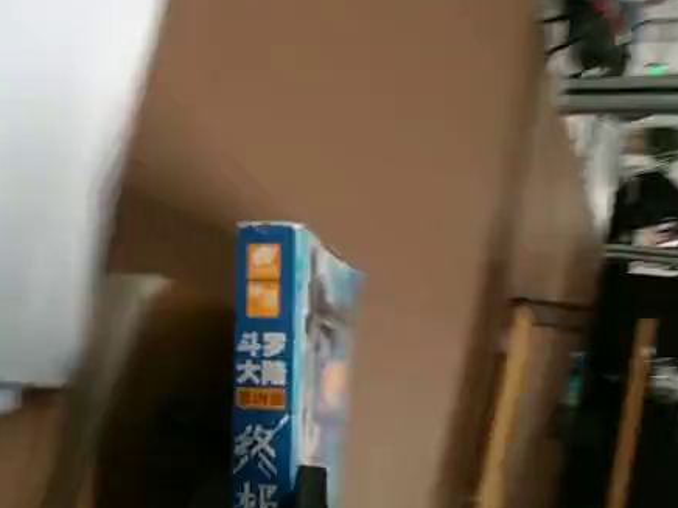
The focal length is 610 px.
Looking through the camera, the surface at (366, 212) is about 401 millimeters away.
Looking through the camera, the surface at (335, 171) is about 357 millimeters away.
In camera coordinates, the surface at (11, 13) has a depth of 170 millimeters.
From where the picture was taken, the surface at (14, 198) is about 174 millimeters away.
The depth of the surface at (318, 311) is 169 millimeters.
